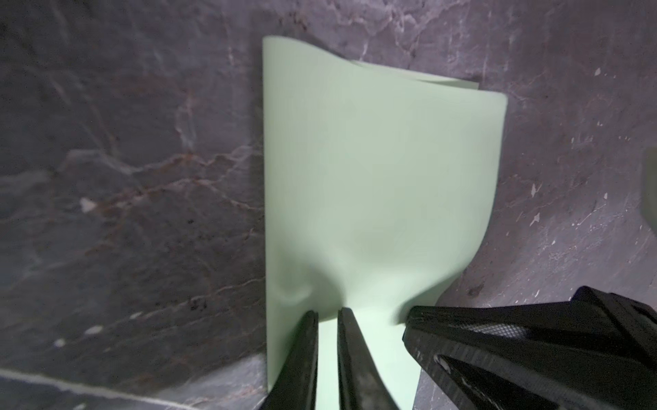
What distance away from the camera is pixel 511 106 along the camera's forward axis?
0.114 metres

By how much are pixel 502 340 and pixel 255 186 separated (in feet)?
0.369

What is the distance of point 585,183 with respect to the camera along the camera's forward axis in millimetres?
175

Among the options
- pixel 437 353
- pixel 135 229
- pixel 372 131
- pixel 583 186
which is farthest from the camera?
pixel 583 186

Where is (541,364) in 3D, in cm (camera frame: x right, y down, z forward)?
(7.7, 5.7, 8.2)

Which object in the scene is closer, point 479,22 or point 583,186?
point 479,22

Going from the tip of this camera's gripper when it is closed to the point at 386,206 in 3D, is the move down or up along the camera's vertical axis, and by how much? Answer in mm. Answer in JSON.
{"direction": "up", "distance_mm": 46}

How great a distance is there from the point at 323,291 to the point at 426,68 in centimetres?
9.0

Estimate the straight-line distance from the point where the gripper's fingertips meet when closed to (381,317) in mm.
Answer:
34

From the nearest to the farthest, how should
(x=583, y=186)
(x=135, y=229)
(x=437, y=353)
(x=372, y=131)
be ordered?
(x=135, y=229) → (x=372, y=131) → (x=437, y=353) → (x=583, y=186)

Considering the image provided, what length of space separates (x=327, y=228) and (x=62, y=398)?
8.9 cm

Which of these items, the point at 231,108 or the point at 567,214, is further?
the point at 567,214

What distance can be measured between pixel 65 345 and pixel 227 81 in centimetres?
8.0

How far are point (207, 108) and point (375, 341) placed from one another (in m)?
0.121

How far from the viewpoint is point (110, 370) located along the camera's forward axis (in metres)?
0.068

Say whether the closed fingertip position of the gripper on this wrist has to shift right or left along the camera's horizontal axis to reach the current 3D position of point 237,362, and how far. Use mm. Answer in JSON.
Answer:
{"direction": "left", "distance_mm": 33}

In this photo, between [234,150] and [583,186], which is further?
[583,186]

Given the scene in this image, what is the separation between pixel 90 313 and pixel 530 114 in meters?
0.196

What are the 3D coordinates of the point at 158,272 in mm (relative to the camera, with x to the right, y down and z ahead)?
(-49, 21, 67)

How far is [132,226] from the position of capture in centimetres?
6.1

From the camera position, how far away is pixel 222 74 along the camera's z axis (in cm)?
6.1

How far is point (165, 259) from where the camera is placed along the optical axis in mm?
67

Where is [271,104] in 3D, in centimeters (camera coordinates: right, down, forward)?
(-1.6, -2.4, 6.7)

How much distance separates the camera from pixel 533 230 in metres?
0.159

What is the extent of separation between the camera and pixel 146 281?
66 mm

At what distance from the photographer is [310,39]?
0.067 m

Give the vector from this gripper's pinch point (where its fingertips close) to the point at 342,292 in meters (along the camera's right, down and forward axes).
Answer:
(0.007, -0.012, 0.003)
